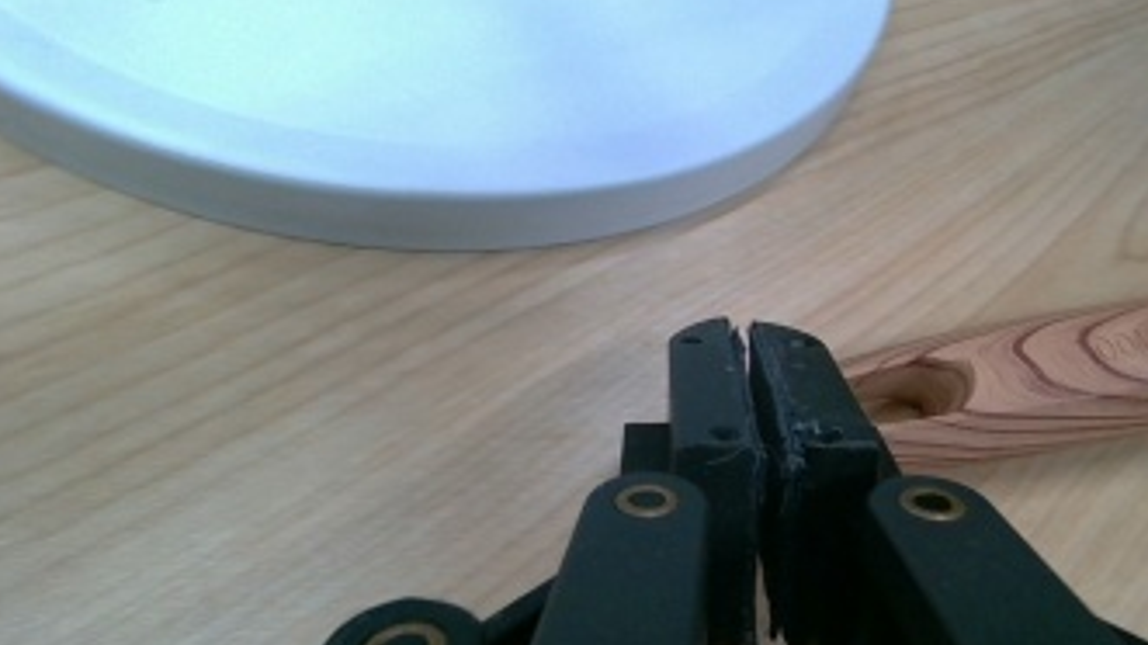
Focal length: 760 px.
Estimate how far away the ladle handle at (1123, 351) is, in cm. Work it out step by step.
Actual size ≈ 2.0 cm
Edge pixels: (1115, 303), (1135, 423)
Apparent size = √((1135 - 1115)² + (423 - 303)²) = 122 px
Distance from the camera = focal length × actual size / apparent size = 760 × 2.0 / 122 = 12.5 cm
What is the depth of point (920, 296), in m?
0.137
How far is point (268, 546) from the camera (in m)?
0.092
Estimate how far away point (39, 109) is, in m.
0.102
